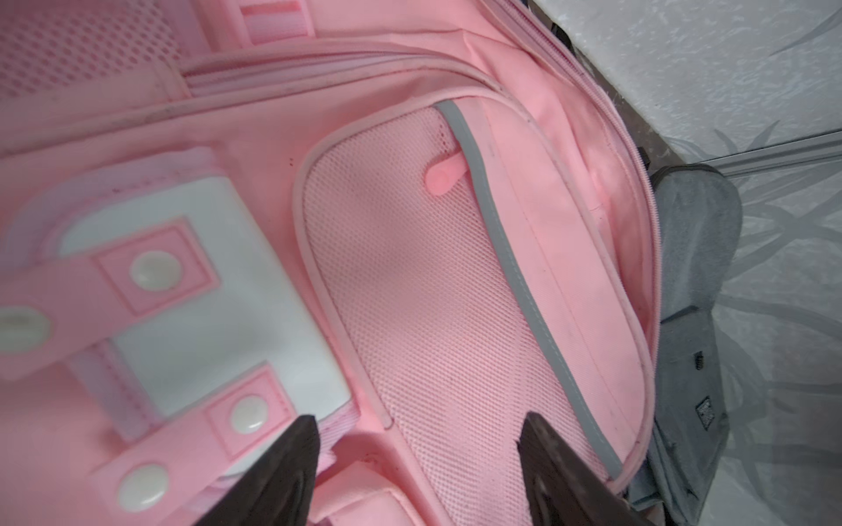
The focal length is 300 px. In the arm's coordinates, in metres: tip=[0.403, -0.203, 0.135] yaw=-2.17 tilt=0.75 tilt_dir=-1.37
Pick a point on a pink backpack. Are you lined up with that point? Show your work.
Pink backpack: pixel (329, 205)
Going straight down, the gripper lands at: (372, 390)
Error right in the image ≈ -0.017 m
Error up in the image ≈ 0.074 m
Image right, in the arm's axes = (cos(yaw), sin(yaw)) = (cos(-2.17), sin(-2.17)) = (-0.564, -0.826)
Image up, in the arm's axes = (-sin(yaw), cos(yaw)) = (0.826, -0.564)
Move = error right × image right + error up × image up = -0.017 × (-0.564, -0.826) + 0.074 × (0.826, -0.564) = (0.071, -0.028) m
New position = tip + move = (0.403, -0.203) + (0.071, -0.028) = (0.474, -0.231) m
Distance to move = √(0.071² + (-0.028)²) = 0.076 m
Lined up (within 0.02 m)? 0.076 ≥ 0.02, so no
